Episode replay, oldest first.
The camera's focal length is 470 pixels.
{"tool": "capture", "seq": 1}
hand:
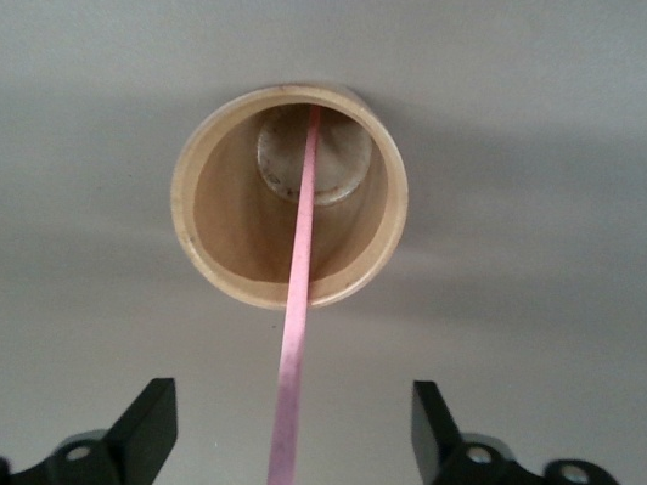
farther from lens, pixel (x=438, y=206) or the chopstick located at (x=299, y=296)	pixel (x=438, y=206)
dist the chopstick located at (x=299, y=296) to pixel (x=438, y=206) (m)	0.15
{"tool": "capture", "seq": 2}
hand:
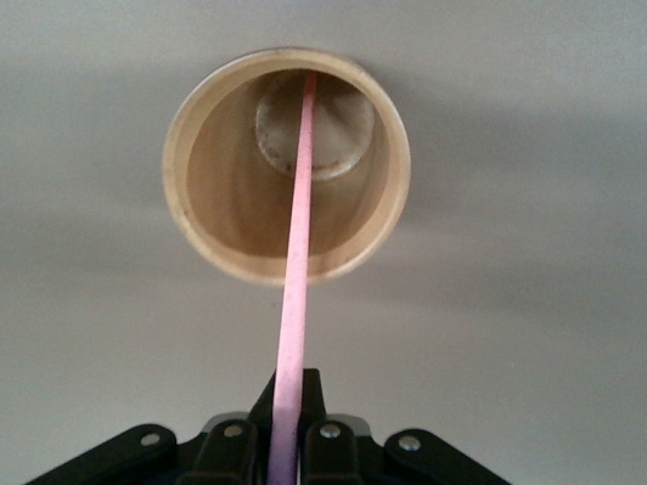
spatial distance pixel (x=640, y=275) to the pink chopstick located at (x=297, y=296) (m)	0.25
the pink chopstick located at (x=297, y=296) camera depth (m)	0.16
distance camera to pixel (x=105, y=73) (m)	0.27
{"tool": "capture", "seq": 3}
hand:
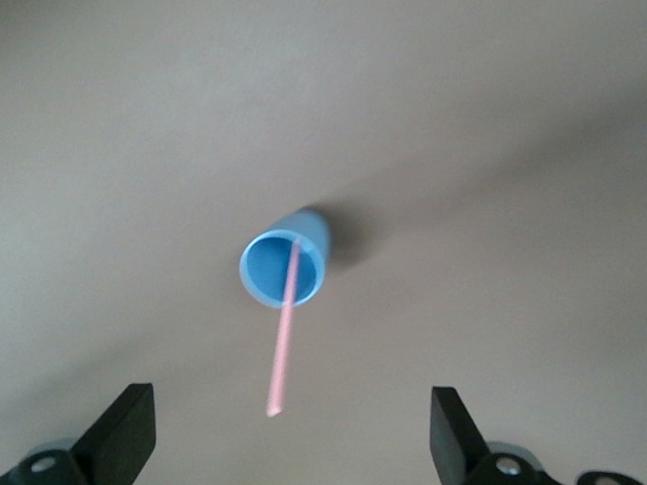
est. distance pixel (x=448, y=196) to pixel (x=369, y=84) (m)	0.14
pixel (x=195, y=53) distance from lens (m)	0.49
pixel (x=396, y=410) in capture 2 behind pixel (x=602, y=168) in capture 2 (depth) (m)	0.08
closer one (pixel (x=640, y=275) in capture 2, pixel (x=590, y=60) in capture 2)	pixel (x=590, y=60) in capture 2
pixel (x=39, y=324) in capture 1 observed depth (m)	0.33
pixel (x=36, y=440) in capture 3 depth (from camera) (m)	0.76
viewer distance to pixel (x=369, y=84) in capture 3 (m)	0.47
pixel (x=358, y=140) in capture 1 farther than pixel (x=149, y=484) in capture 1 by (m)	0.13
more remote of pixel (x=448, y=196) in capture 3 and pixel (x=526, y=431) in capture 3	pixel (x=526, y=431) in capture 3
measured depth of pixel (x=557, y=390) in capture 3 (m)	0.56
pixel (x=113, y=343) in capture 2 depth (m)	0.34
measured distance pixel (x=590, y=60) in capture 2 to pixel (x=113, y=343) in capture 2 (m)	0.35
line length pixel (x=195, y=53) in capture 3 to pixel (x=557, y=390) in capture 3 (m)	0.57
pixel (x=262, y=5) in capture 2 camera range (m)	0.25
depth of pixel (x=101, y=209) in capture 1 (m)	0.30
